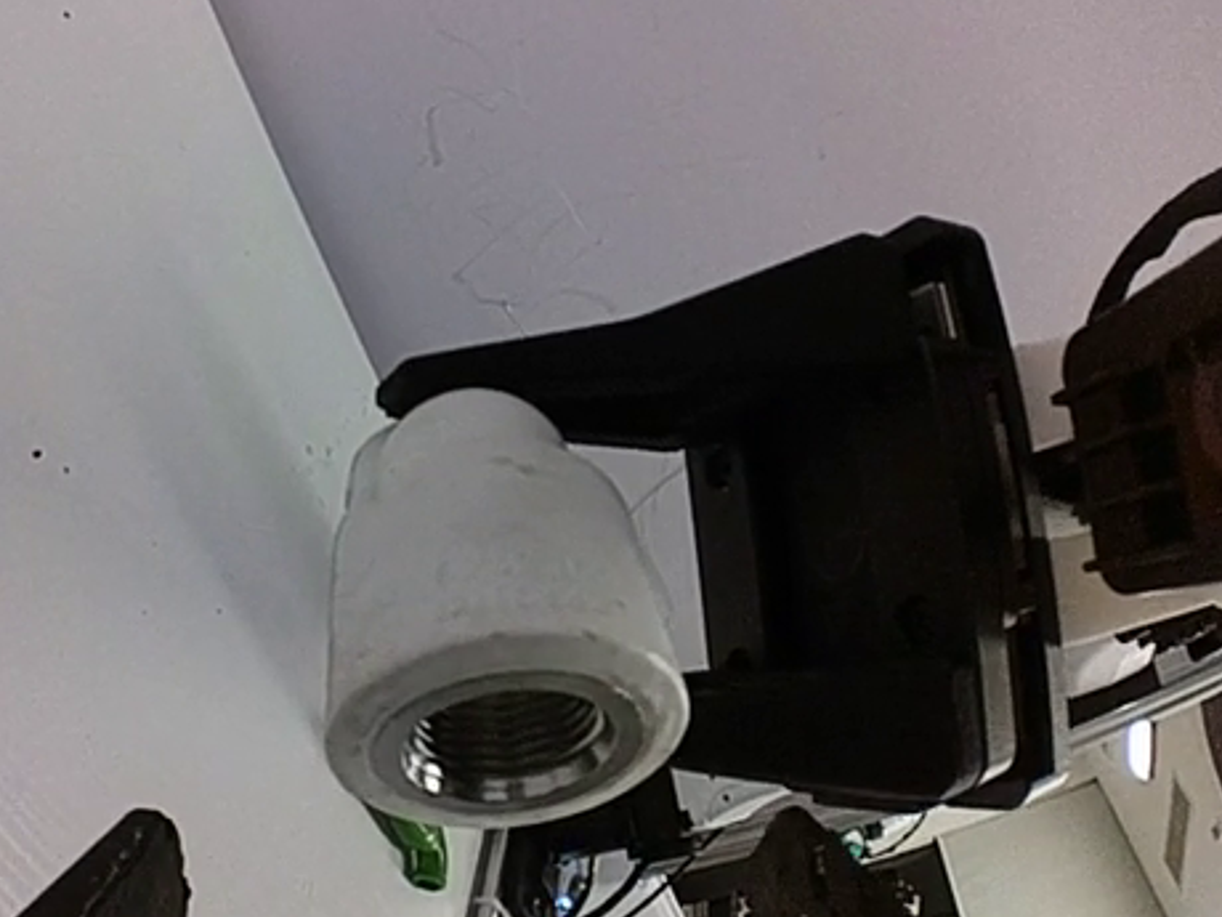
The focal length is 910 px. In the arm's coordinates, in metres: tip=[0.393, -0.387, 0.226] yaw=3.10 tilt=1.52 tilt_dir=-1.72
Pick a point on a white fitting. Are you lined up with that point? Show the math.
White fitting: at (508, 689)
Spot straight below the gripper: (480, 850)
Error right in the picture ≈ -0.020 m (as if seen from straight overhead; perspective puts the point's pixel right of the landing spot)
Error up in the picture ≈ 0.004 m
Picture right, in the arm's axes = (cos(yaw), sin(yaw)) = (cos(3.10), sin(3.10)) = (-0.999, 0.042)
Picture up, in the arm's axes = (-sin(yaw), cos(yaw)) = (-0.042, -0.999)
Move = error right · picture right + error up · picture up = -0.020 · (-0.999, 0.042) + 0.004 · (-0.042, -0.999) = (0.020, -0.005) m
Target = tip + move = (0.393, -0.387) + (0.020, -0.005) = (0.413, -0.392) m
Distance to move = √(0.020² + (-0.005)²) = 0.021 m
Lined up (within 0.02 m)? 0.021 ≥ 0.02, so no
